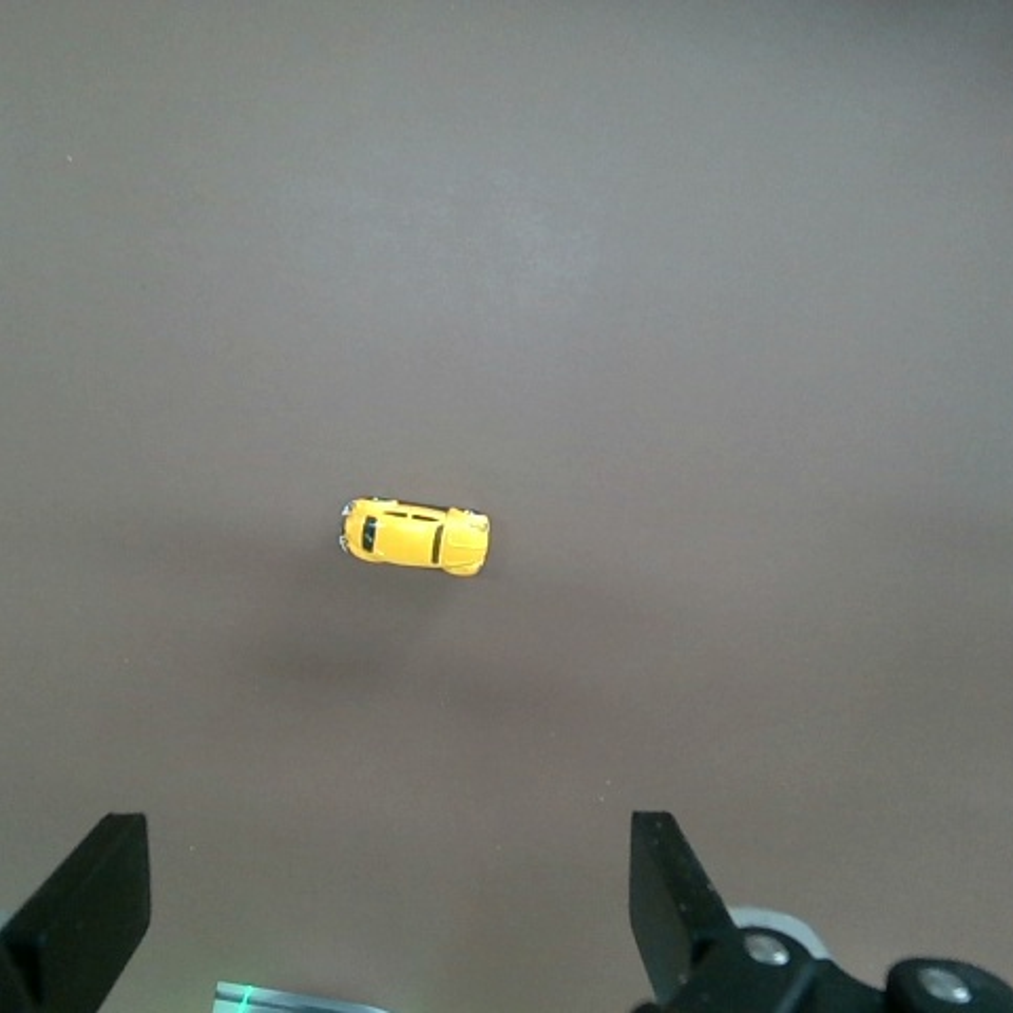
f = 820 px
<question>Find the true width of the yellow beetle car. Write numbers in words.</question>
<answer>Four centimetres.</answer>
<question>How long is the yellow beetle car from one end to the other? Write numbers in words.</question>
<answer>Eleven centimetres.</answer>
